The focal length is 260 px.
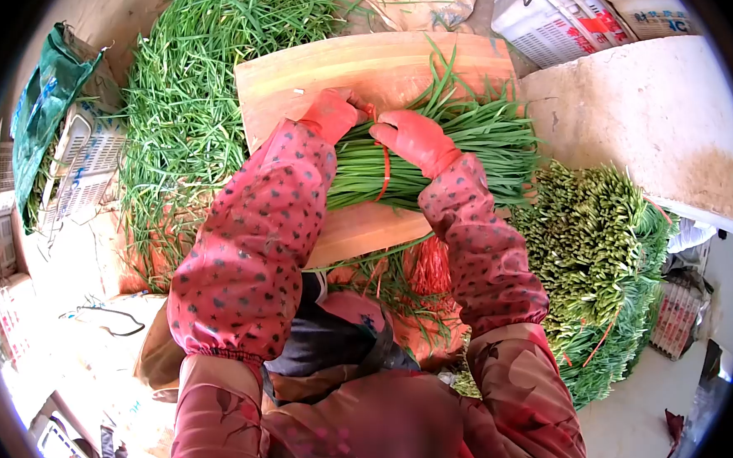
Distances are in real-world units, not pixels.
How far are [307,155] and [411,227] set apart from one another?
0.869ft

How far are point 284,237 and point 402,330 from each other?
2.289 ft

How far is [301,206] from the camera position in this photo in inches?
10.16

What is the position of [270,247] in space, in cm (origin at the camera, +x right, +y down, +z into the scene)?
(-9.2, 1.7, 23.3)

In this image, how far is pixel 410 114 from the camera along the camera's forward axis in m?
0.305

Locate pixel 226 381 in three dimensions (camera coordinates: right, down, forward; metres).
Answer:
(-0.108, 0.117, 0.149)

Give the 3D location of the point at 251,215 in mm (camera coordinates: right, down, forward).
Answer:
(-108, -13, 222)

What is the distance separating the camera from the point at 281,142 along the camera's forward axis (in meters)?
0.242

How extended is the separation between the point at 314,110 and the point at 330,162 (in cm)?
7.2

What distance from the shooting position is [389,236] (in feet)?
1.484

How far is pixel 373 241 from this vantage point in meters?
0.444

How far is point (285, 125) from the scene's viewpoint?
0.777 feet

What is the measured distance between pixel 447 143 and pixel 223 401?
349 millimetres

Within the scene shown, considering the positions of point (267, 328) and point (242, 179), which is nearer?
point (267, 328)

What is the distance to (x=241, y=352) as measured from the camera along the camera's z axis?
0.582ft

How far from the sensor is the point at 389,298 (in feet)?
2.511

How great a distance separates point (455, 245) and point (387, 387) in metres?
0.190

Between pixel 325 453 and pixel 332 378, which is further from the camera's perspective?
pixel 332 378

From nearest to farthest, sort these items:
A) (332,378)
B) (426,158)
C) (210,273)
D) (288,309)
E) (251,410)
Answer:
(251,410), (210,273), (288,309), (426,158), (332,378)

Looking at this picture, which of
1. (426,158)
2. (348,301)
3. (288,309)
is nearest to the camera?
(288,309)

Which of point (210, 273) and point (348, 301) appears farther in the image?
point (348, 301)

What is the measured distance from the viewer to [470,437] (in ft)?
0.512

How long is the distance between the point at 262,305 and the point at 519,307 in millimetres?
271
